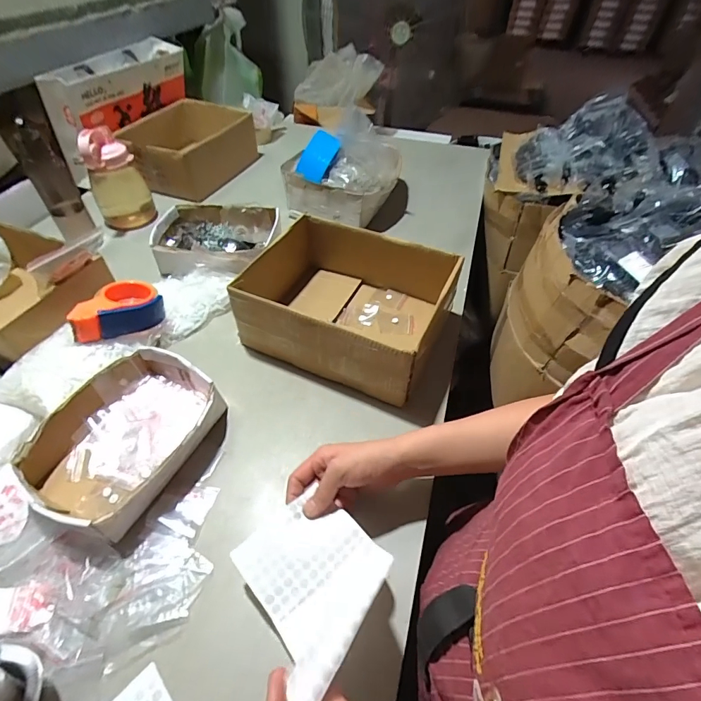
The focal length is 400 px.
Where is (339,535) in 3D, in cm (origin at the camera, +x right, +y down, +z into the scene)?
(-1.2, 20.5, 44.0)

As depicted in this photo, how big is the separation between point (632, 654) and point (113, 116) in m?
1.31

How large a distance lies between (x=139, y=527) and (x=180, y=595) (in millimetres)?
100

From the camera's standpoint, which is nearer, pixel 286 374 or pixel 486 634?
pixel 486 634

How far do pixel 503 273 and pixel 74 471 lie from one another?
101.3cm

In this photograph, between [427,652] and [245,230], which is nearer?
[427,652]

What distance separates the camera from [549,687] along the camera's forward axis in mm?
194

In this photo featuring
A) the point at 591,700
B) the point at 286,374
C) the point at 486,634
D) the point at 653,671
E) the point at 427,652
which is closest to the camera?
the point at 653,671

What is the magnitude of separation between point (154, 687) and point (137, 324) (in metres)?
0.49

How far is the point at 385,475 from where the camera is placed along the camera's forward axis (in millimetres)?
451

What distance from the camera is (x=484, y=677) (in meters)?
0.25

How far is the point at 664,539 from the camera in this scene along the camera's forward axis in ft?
0.56

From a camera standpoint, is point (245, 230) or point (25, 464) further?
point (245, 230)

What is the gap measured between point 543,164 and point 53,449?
43.30 inches

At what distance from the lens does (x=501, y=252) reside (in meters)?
1.04

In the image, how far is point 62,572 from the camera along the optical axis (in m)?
0.45

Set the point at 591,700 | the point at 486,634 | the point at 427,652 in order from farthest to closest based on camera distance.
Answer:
the point at 427,652 → the point at 486,634 → the point at 591,700

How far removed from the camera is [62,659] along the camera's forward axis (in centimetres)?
40.1

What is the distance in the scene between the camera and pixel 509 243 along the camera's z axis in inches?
39.83

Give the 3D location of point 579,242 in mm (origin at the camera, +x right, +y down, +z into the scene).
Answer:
(422, -200, 733)

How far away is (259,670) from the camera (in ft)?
1.32

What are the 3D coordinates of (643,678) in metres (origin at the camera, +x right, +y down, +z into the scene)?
(0.116, 0.130, 0.157)

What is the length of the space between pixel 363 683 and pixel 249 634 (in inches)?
5.04
